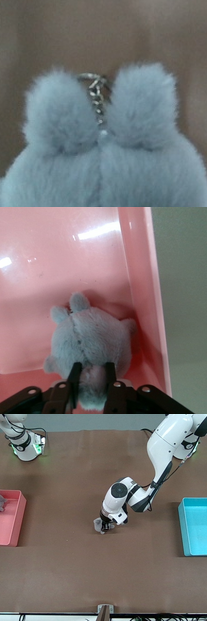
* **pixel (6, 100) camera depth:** 158 millimetres.
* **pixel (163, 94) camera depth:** 130 millimetres.
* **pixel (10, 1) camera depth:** 144 millimetres.
